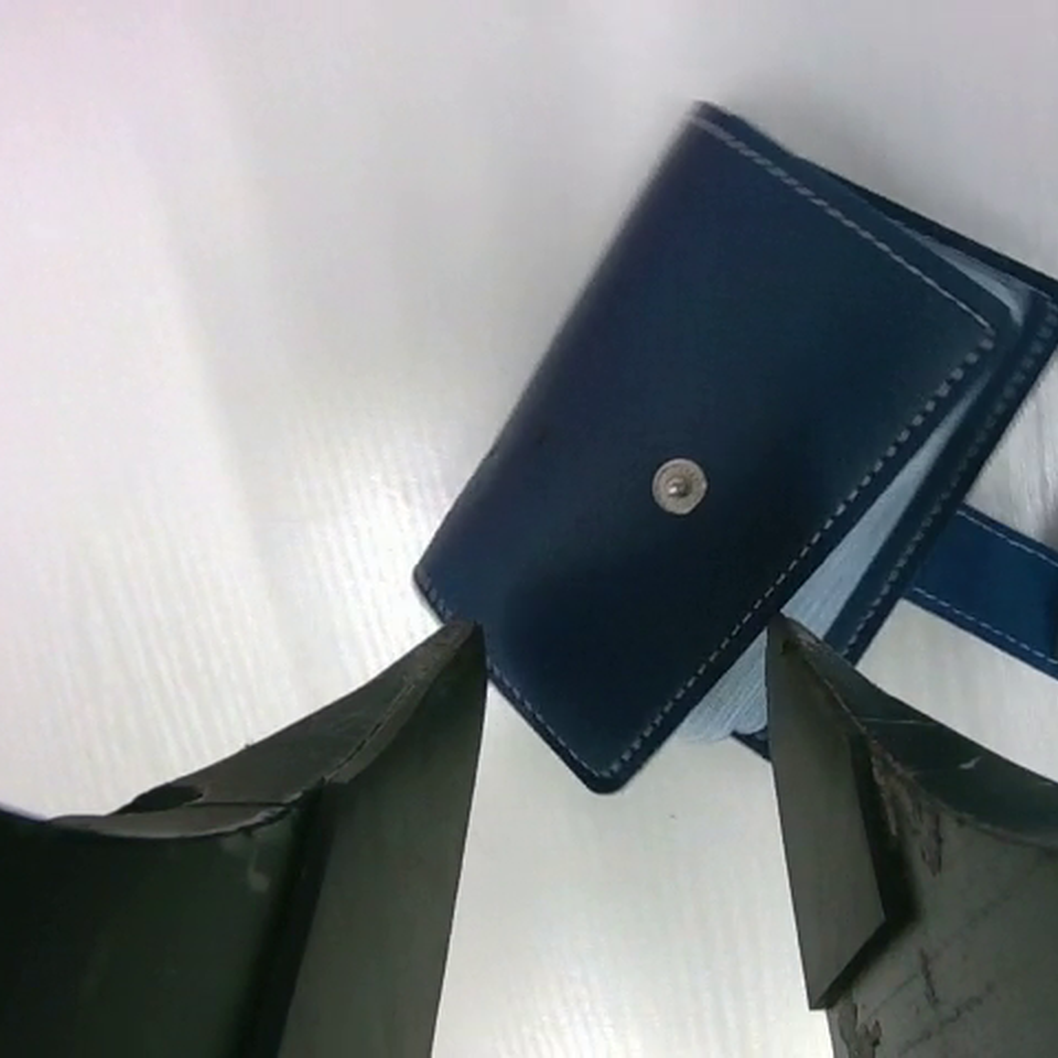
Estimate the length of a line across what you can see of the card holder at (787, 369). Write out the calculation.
True size ~ 7.7 cm
Edge pixels: (543, 362), (907, 586)
Size in pixels = sqrt((907 - 543)**2 + (586 - 362)**2) = 427 px
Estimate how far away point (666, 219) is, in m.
0.141
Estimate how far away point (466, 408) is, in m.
0.182
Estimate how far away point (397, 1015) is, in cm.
9.6
